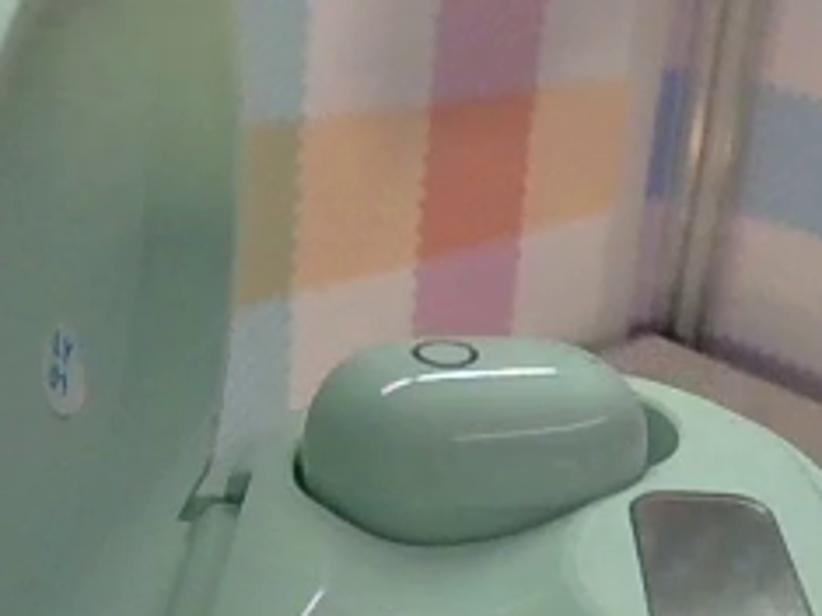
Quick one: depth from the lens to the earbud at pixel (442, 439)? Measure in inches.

3.3 inches

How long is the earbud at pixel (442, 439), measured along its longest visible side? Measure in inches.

0.9 inches

